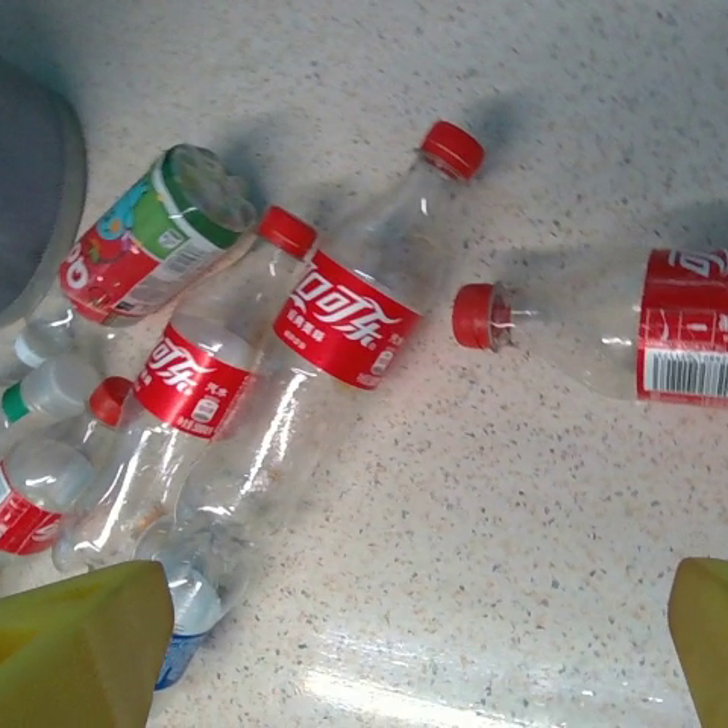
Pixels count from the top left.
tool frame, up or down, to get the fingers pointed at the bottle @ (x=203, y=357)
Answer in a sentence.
Shift down.
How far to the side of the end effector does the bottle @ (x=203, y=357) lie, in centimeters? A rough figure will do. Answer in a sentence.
I'd say 11 cm left.
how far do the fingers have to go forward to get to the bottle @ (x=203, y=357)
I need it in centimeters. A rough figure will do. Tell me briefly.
Close to 21 cm.
